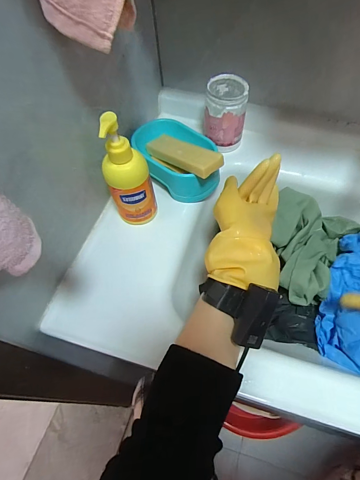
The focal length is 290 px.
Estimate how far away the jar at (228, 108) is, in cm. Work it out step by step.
Endpoints: (228, 74), (222, 152)
True span: about 14.4 cm
Span in the image = sqrt((228 - 222)^2 + (152 - 74)^2) = 78 px
Distance from the camera = focal length * true span / span in the image = 290 * 14.4 / 78 = 53.5 cm
